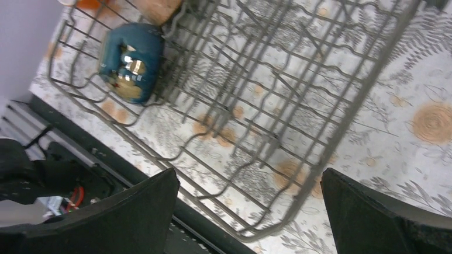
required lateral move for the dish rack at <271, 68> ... right
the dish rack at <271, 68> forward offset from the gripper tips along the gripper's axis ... 22 cm
